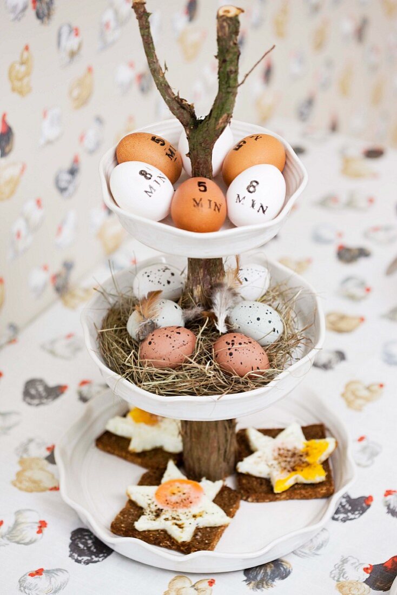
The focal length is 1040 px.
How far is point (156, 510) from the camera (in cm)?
95.8
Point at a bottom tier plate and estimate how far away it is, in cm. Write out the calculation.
Position in the image: (250, 522)
Edges: (60, 484), (338, 498)
Apparent span = √((338 - 60)² + (498 - 484)²) = 278 px
True span ≈ 26.4 cm
Depth = focal length × true span / apparent span = 1040 × 26.4 / 278 = 98.8 cm
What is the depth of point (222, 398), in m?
0.859
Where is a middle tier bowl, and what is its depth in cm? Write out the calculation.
Position in the image: (213, 402)
Edges: (92, 357), (322, 341)
Apparent span = √((322 - 92)² + (357 - 341)²) = 231 px
True span ≈ 19.9 cm
Depth = focal length × true span / apparent span = 1040 × 19.9 / 231 = 89.6 cm
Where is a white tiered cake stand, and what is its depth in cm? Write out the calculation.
Position in the image: (112, 473)
Edges: (194, 569), (234, 123)
Apparent span = √((234 - 194)² + (569 - 123)²) = 448 px
True span ≈ 41.0 cm
Depth = focal length × true span / apparent span = 1040 × 41.0 / 448 = 95.2 cm
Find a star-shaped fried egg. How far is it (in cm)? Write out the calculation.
Position in the image: (178, 504)
Edges: (128, 496), (220, 508)
Apparent span = √((220 - 128)² + (508 - 496)²) = 93 px
True span ≈ 8.6 cm
Depth = focal length × true span / apparent span = 1040 × 8.6 / 93 = 96.2 cm
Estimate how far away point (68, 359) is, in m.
1.181
